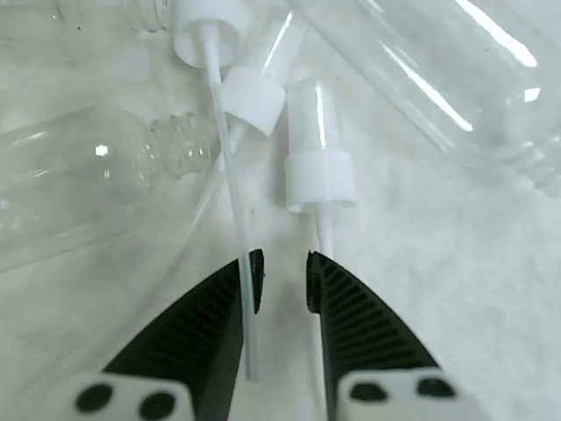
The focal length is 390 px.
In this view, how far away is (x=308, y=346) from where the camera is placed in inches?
5.13

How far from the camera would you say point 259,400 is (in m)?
0.130

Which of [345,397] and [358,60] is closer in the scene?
[345,397]

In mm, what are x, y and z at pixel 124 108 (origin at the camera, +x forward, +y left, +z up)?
(145, 60, 37)

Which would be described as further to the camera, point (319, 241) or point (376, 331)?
point (319, 241)

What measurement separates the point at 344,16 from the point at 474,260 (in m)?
0.093

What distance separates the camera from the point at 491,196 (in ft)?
0.419

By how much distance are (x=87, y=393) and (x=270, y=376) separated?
0.069 metres

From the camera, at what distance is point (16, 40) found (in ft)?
0.503

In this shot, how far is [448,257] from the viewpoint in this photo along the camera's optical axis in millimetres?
128

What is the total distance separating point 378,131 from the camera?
0.131m

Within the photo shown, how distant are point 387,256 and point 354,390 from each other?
2.45 inches

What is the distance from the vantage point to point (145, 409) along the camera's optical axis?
7.0 cm

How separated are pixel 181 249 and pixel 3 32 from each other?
0.114 meters

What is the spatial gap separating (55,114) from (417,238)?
0.451 ft

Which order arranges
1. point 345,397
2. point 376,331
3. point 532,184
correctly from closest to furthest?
point 345,397
point 376,331
point 532,184

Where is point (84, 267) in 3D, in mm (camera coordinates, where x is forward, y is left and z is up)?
(143, 74, -20)

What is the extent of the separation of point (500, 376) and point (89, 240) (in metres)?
0.144

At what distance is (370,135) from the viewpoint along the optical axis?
0.132m

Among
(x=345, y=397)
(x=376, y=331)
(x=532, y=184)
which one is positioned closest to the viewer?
(x=345, y=397)

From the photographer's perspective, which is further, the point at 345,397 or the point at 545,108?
the point at 545,108

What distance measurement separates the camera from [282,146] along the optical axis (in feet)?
0.454

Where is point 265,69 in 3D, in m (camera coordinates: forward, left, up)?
(0.135, 0.008, 0.048)
